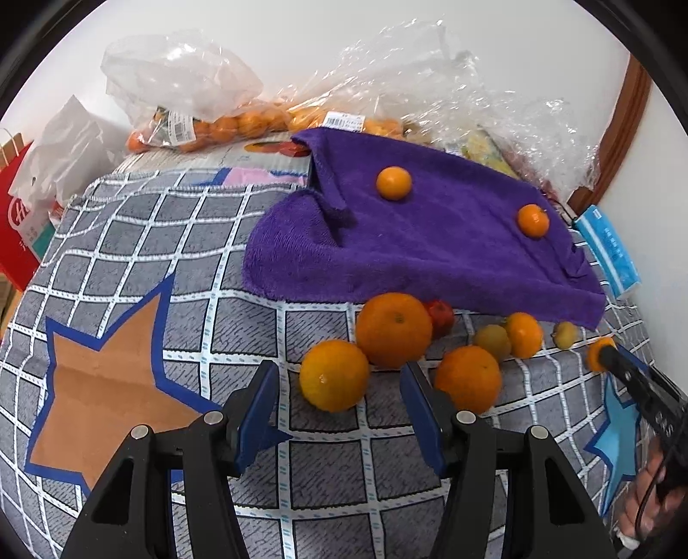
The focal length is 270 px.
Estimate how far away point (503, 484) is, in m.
0.105
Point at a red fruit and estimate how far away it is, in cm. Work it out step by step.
Pixel: (441, 316)
Edges: (436, 300), (446, 335)
Apparent size = √((446 − 436)² + (335 − 300)²) = 36 px
True size ≈ 2.2 cm
Depth = focal length × true size ÷ apparent size = 270 × 2.2 ÷ 36 = 16.5 cm
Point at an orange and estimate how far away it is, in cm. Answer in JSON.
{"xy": [333, 374], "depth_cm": 11.3}
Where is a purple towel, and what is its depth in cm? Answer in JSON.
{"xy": [430, 241], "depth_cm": 21.0}
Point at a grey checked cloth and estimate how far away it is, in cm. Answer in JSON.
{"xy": [129, 258], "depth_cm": 15.6}
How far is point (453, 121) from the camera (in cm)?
29.4
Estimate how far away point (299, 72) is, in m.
0.280
